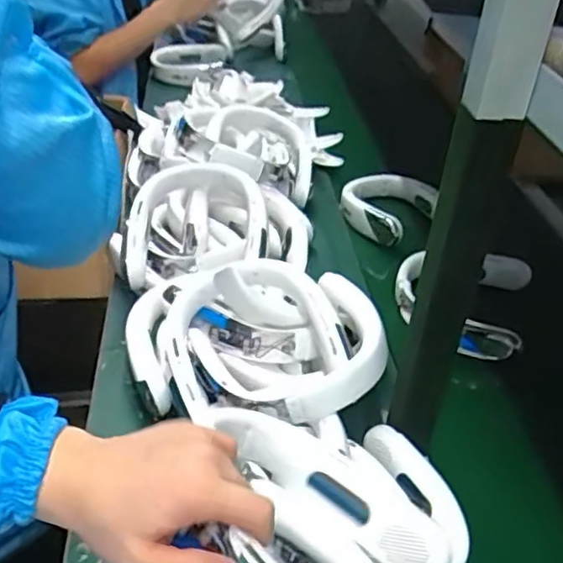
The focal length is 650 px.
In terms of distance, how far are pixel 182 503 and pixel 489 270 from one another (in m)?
0.83

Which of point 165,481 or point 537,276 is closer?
point 165,481

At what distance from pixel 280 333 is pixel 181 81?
1.14m

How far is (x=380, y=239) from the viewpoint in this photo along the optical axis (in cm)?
116.7

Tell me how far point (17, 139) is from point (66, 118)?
49 mm

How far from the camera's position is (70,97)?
1.682 ft

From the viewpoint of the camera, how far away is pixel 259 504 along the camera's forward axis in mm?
343

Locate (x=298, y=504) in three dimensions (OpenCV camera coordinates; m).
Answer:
(0.014, 0.180, 0.510)

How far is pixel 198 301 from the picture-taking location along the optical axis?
0.76 m

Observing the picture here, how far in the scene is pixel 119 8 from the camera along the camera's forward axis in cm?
158.3

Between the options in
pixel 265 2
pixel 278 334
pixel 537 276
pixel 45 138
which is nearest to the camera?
pixel 45 138

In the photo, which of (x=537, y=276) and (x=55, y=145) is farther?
(x=537, y=276)

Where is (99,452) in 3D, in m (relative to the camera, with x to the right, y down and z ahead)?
(-0.101, 0.095, 0.357)

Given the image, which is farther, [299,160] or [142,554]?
[299,160]

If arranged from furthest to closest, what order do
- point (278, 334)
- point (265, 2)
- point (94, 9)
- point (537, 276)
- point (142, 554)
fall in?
1. point (265, 2)
2. point (94, 9)
3. point (537, 276)
4. point (278, 334)
5. point (142, 554)

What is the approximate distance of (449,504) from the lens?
0.60 meters

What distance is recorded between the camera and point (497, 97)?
71.1 centimetres

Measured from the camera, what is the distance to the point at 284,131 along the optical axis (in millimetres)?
1317

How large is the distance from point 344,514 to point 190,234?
1.851 ft

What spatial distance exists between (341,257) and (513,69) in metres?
0.57

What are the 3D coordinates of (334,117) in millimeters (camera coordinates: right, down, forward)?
(134, -413, 1692)

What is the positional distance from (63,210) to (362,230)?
0.75 metres

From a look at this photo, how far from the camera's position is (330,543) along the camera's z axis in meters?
0.49
